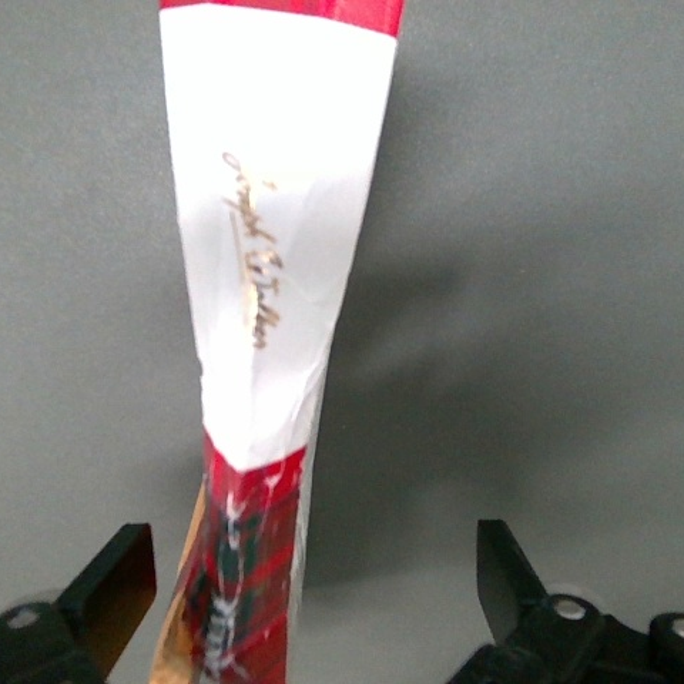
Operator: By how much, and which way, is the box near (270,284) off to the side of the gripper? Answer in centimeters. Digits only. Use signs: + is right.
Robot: -0.2
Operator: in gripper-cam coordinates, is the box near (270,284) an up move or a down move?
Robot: up
